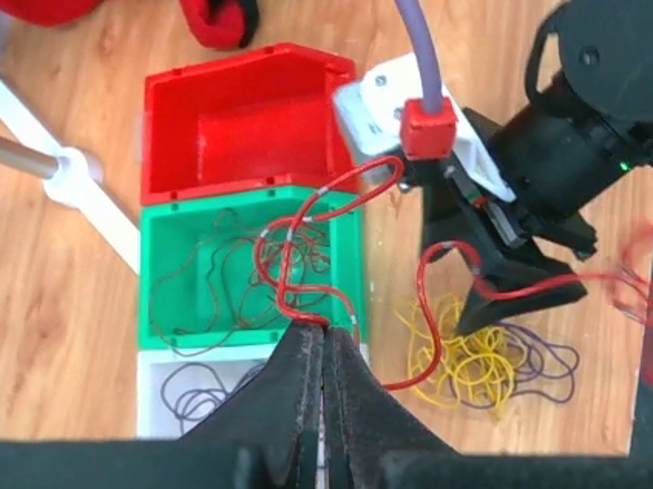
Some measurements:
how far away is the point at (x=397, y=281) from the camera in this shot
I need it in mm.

The point at (x=397, y=281) sits about 558 mm away.

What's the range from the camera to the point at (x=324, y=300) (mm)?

I'd estimate 572 mm.

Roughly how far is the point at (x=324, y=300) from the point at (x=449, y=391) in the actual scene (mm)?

approx 129 mm

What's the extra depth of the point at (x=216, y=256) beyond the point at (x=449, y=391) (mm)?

The point at (x=216, y=256) sits 89 mm further back.

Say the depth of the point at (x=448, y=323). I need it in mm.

It's about 536 mm away.

